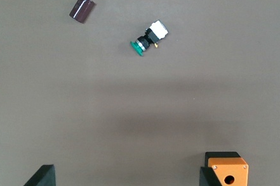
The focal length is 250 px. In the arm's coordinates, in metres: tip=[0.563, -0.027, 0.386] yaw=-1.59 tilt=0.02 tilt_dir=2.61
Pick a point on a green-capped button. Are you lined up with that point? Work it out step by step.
Green-capped button: pixel (147, 40)
Going straight down, the gripper lands at: (140, 86)
Offset right in the image ≈ 0.015 m
Offset up in the image ≈ 0.098 m
Image right, in the arm's axes = (cos(yaw), sin(yaw)) = (cos(-1.59), sin(-1.59)) = (-0.019, -1.000)
Image up, in the arm's axes = (-sin(yaw), cos(yaw)) = (1.000, -0.019)
Move = offset right × image right + offset up × image up = 0.015 × (-0.019, -1.000) + 0.098 × (1.000, -0.019) = (0.098, -0.017) m
Goal = tip + move = (0.563, -0.027) + (0.098, -0.017) = (0.661, -0.044) m
Length of the move = √(0.098² + (-0.017)²) = 0.099 m
Lined up (within 0.02 m)? 0.099 ≥ 0.02, so no
